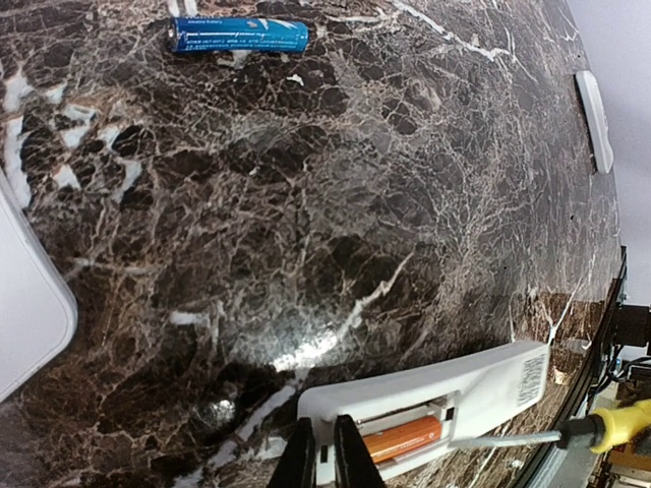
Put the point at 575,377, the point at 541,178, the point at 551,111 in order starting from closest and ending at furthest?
the point at 541,178 < the point at 551,111 < the point at 575,377

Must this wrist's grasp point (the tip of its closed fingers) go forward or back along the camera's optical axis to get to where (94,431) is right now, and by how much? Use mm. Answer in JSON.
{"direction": "back", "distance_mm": 20}

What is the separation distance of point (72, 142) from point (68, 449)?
8.2 cm

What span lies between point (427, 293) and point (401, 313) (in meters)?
0.02

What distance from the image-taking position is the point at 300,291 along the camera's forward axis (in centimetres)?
10.8

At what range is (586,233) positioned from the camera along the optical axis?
0.29m

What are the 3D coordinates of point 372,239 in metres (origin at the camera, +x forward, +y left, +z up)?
(0.123, -0.020, 0.002)

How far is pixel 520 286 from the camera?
0.632 feet

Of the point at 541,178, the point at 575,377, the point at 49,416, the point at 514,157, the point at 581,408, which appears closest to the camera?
the point at 49,416

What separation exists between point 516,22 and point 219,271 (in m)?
0.30

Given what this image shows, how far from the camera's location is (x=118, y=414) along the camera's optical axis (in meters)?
0.08

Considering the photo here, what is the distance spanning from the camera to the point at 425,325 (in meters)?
0.14

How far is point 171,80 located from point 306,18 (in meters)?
0.06

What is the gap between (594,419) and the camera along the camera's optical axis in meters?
0.10

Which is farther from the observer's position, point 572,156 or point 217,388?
point 572,156

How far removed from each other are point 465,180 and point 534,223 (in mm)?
92

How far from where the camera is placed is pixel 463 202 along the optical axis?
6.11 inches

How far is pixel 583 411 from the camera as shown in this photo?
0.33 m

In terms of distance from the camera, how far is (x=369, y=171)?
0.12 metres

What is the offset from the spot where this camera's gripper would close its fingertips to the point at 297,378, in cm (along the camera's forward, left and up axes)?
(1.5, 0.9, 1.1)

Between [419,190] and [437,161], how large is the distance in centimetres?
2.0

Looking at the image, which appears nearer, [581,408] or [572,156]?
[572,156]

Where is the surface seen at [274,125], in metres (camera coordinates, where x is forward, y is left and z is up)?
(0.102, 0.013, 0.037)

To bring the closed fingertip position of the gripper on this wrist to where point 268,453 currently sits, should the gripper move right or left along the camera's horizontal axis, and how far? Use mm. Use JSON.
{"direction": "left", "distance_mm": 19}

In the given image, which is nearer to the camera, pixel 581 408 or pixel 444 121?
pixel 444 121

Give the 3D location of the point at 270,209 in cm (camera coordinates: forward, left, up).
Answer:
(10.2, 1.4, 1.0)

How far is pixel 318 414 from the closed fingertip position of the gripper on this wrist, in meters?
0.005
